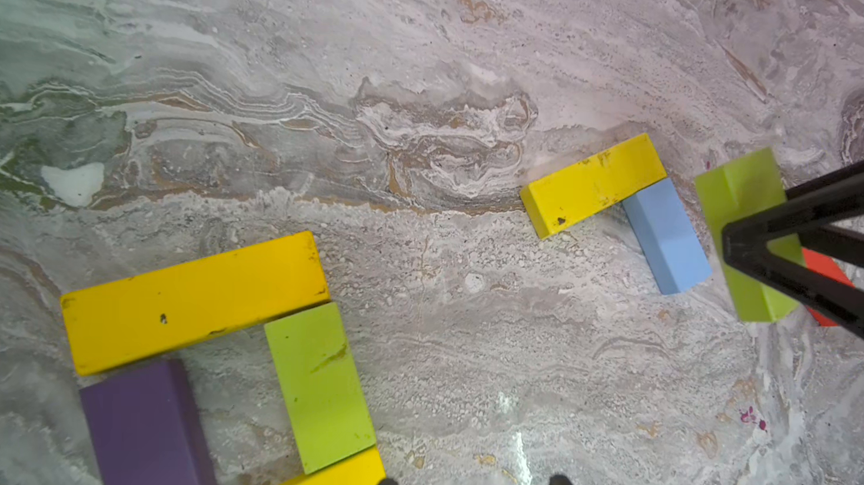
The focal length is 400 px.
Does a 5 cm opening suffice to grasp the blue block seen at column 653, row 207 across its width?
yes
closest to cam between the yellow block seen at column 147, row 314 and the blue block seen at column 653, row 207?
the yellow block
Quick question, how long is the blue block seen at column 653, row 207 in cm?
6.0 cm
need width of the yellow block seen at column 147, row 314
Use cm.
3.0 cm
